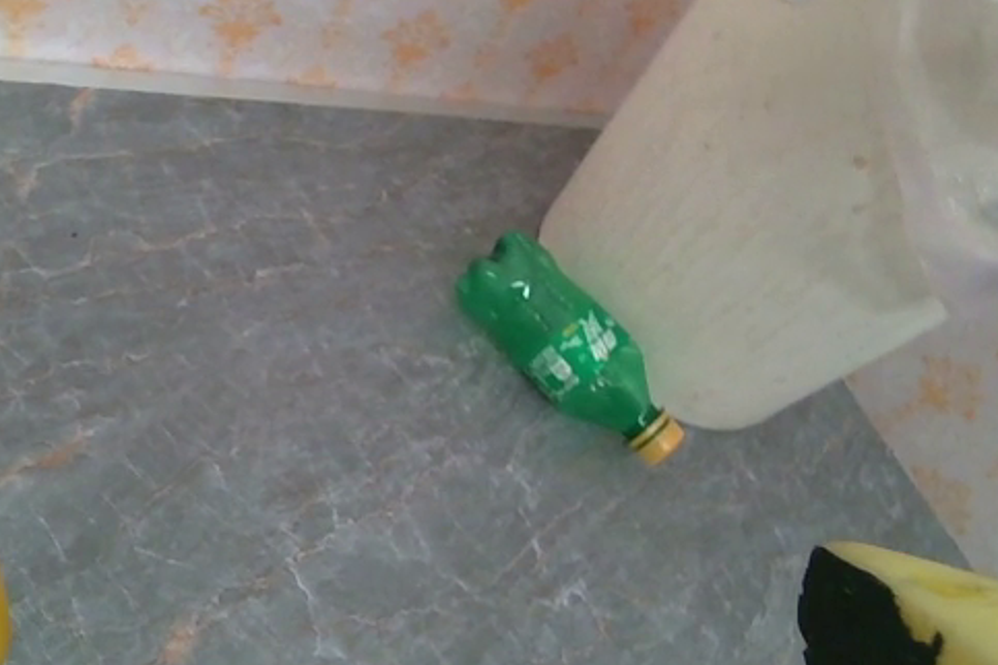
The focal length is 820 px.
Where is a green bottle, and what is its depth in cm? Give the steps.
Pixel: (554, 333)
Edges: (479, 258), (672, 451)
Apparent size = √((672 - 479)² + (451 - 258)²) = 273 px
Real size ≈ 16.0 cm
Distance = focal length × real size / apparent size = 820 × 16.0 / 273 = 48.1 cm
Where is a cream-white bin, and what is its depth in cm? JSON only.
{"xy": [730, 215], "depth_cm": 43.8}
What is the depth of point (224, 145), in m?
0.53
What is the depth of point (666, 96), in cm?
47.1
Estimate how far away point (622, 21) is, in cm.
70.0
